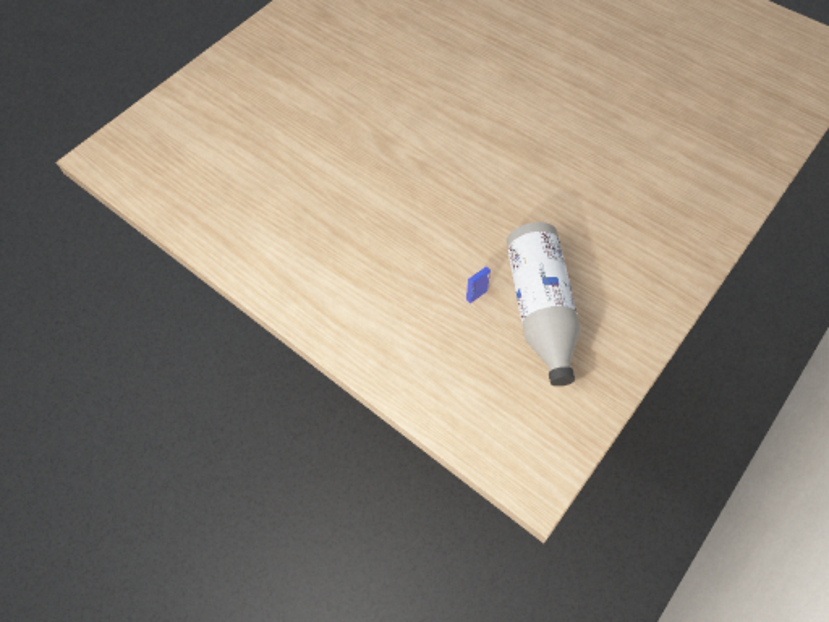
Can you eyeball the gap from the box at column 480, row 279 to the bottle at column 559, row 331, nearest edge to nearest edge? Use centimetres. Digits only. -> 3.2
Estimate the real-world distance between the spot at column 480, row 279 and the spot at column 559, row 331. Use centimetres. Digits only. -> 12.4
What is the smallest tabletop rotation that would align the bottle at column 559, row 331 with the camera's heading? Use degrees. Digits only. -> 4
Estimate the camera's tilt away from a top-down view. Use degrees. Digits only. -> 29
